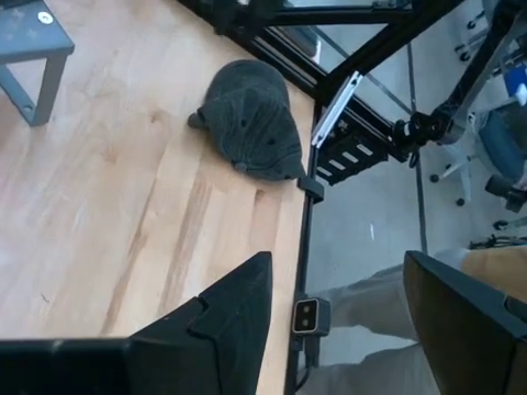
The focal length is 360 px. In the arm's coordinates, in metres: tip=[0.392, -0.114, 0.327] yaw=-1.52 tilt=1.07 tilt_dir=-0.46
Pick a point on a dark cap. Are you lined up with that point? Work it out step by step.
Dark cap: pixel (243, 114)
Spot straight below the gripper: (76, 354)
Offset right in the picture ≈ 0.111 m
Offset up in the picture ≈ 0.323 m
Picture right, in the arm's axes = (cos(yaw), sin(yaw)) = (cos(-1.52), sin(-1.52)) = (0.051, -0.999)
Picture up, in the arm's axes = (-sin(yaw), cos(yaw)) = (0.999, 0.051)
Move = offset right × picture right + offset up × picture up = 0.111 × (0.051, -0.999) + 0.323 × (0.999, 0.051) = (0.328, -0.094) m
New position = tip + move = (0.392, -0.114) + (0.328, -0.094) = (0.720, -0.208) m
Distance to move = √(0.328² + (-0.094)²) = 0.341 m
Lined up (within 0.02 m)? 0.341 ≥ 0.02, so no
